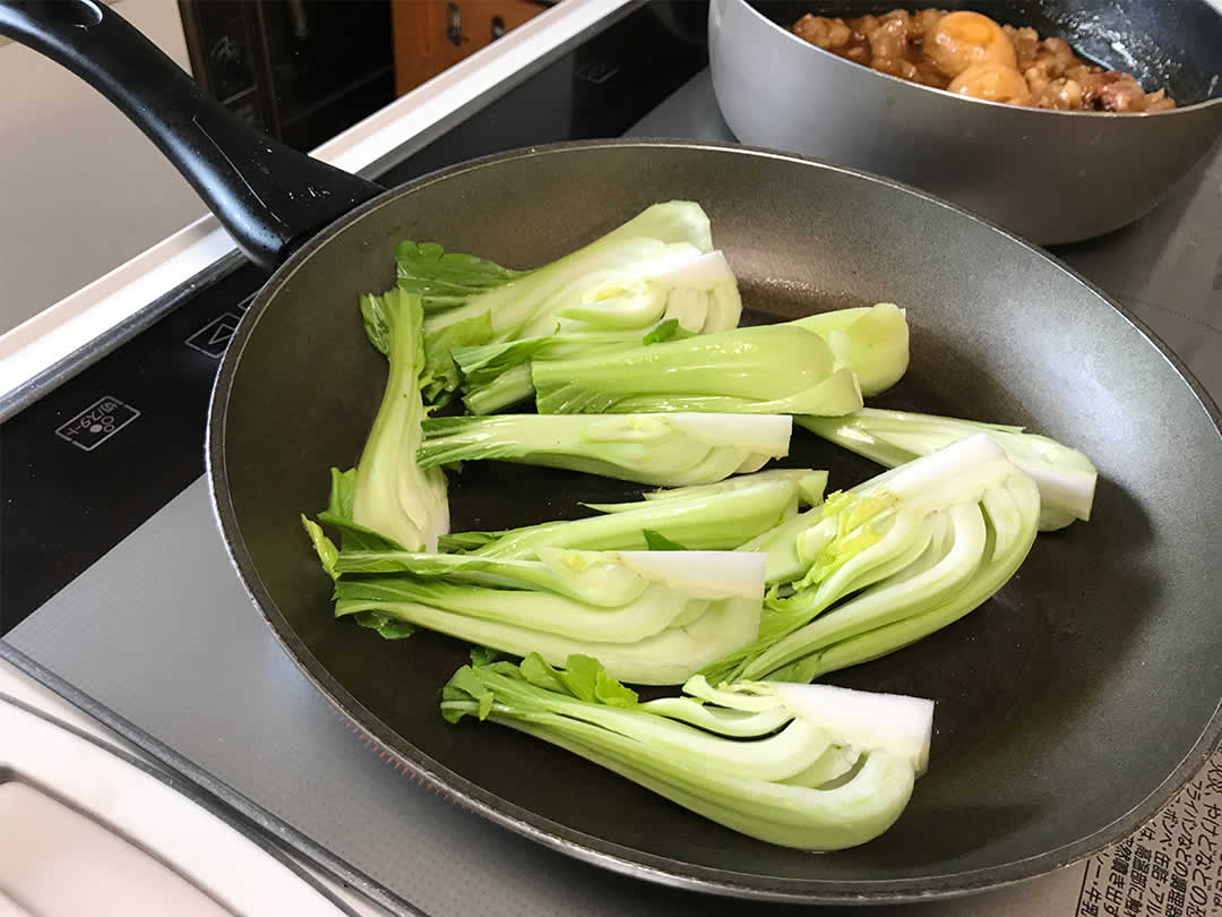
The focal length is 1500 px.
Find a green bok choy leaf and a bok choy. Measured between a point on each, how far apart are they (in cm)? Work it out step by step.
Green bok choy leaf: pixel (570, 602), depth ≈ 40.3 cm
Bok choy: pixel (723, 744), depth ≈ 37.4 cm
Offset in the image plane ≈ 5.1 cm
Depth offset = 40.3 - 37.4 = 2.9 cm
Distance = sqrt(offset in the image plane^2 + depth offset^2) = sqrt(5.1^2 + 2.9^2) = 5.9 cm
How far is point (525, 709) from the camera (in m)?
0.376
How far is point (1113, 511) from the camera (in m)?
0.468
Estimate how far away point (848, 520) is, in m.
0.427
